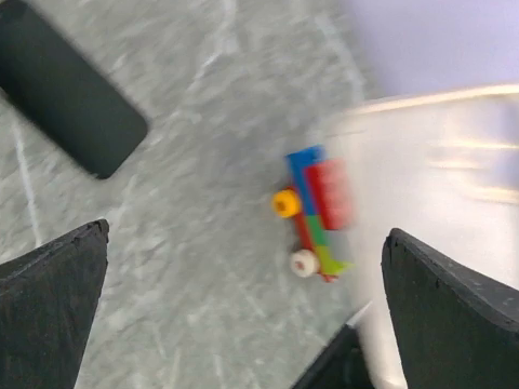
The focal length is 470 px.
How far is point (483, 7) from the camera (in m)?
0.506
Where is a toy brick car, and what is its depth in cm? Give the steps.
Location: (310, 203)
Opposite edges: (297, 152), (330, 281)
Span in pixels = sqrt((330 - 297)^2 + (281 - 152)^2) = 133 px
True span ≈ 13.8 cm
Depth = focal length * true span / span in pixels = 470 * 13.8 / 133 = 48.8 cm
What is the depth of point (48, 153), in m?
0.363
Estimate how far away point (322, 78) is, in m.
0.547
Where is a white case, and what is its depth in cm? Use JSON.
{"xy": [466, 160], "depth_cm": 16.7}
